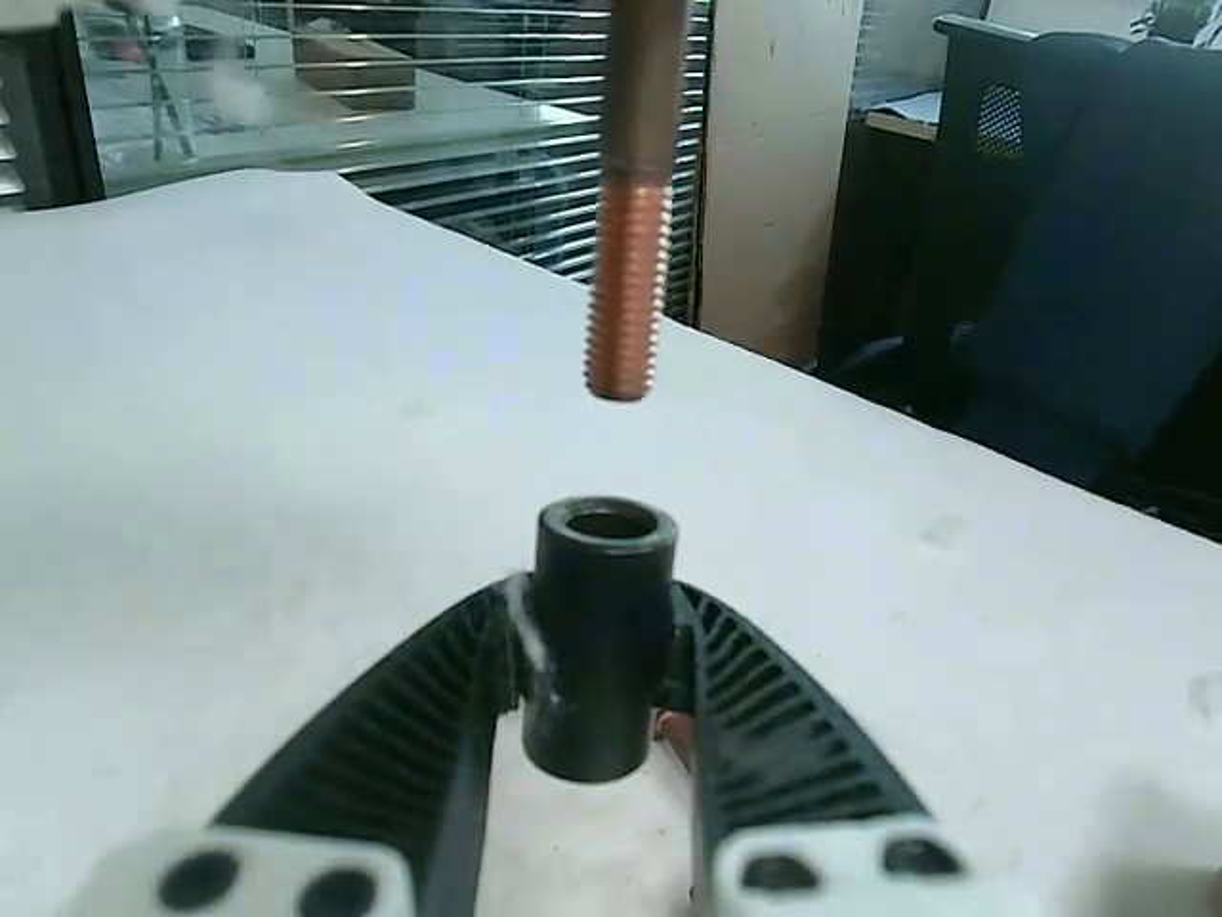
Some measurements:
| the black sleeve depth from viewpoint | 5 inches |
